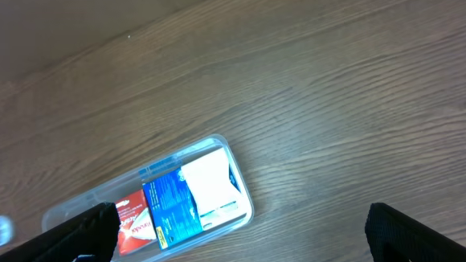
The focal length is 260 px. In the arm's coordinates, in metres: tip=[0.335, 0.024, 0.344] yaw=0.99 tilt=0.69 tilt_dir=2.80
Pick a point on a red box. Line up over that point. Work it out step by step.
Red box: at (136, 235)
Where the gripper would land: (280, 192)
Error right in the image ≈ -0.238 m
Error up in the image ≈ -0.073 m
Image right, in the arm's axes = (cos(yaw), sin(yaw)) = (cos(0.99), sin(0.99)) = (0.549, 0.836)
Image up, in the arm's axes = (-sin(yaw), cos(yaw)) = (-0.836, 0.549)
Move = error right · image right + error up · image up = -0.238 · (0.549, 0.836) + (-0.073) · (-0.836, 0.549) = (-0.070, -0.239) m
Goal = tip + move = (0.335, 0.024) + (-0.070, -0.239) = (0.265, -0.215) m
Distance to move = √((-0.070)² + (-0.239)²) = 0.249 m
Already lined up (within 0.02 m)? 0.249 ≥ 0.02, so no
